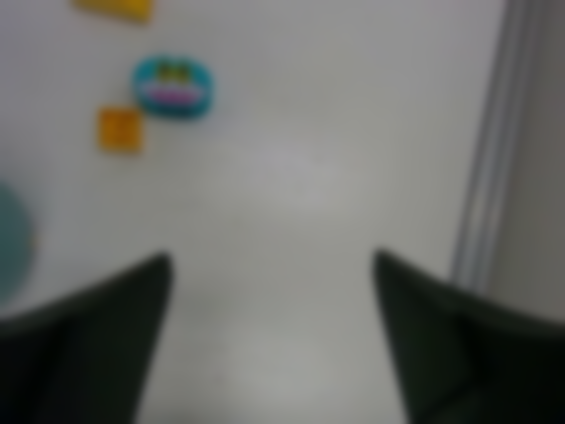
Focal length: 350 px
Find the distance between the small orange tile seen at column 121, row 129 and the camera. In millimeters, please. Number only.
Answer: 290
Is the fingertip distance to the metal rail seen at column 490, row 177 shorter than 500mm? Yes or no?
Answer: Yes.
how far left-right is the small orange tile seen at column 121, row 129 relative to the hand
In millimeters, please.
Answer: 130 left
